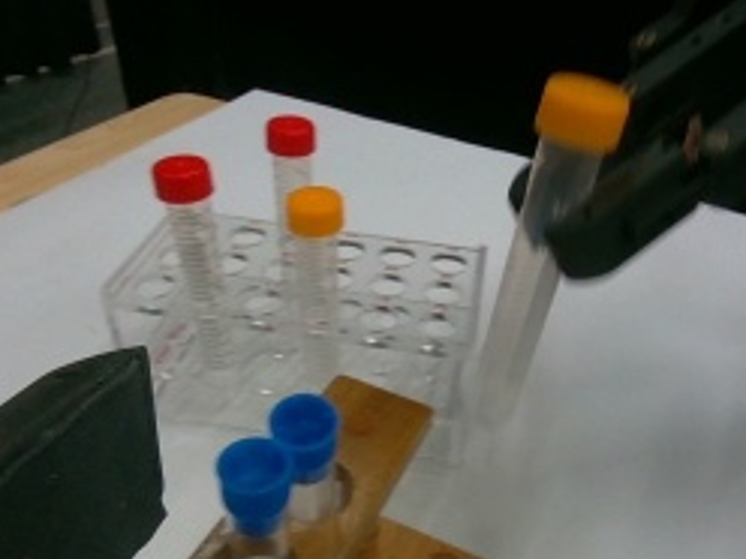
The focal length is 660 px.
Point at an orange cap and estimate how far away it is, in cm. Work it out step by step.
Pixel: (585, 103)
Opposite edges: (541, 98), (624, 125)
Apparent span = √((624 - 541)² + (125 - 98)²) = 87 px
Real span ≈ 2.1 cm
Distance from the camera = focal length × real span / apparent span = 660 × 2.1 / 87 = 15.9 cm
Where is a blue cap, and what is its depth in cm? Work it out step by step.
Pixel: (302, 416)
Opposite edges: (305, 395), (305, 482)
Apparent span = 482 - 395 = 87 px
Real span ≈ 2.1 cm
Distance from the camera = focal length × real span / apparent span = 660 × 2.1 / 87 = 15.9 cm
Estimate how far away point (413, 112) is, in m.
1.11
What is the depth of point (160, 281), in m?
0.28
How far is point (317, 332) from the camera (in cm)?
26.2
